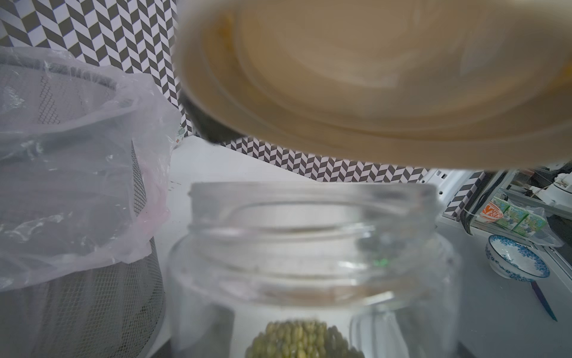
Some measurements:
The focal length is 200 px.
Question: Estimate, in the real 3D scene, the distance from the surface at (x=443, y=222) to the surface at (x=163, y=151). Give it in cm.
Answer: 71.1

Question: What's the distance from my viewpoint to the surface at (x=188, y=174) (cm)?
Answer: 56.0

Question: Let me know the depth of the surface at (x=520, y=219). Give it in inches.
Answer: 24.5

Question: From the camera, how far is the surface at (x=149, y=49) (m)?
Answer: 0.563

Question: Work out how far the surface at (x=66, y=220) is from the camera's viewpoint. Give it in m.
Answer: 0.126

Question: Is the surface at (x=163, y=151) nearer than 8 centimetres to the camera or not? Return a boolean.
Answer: False

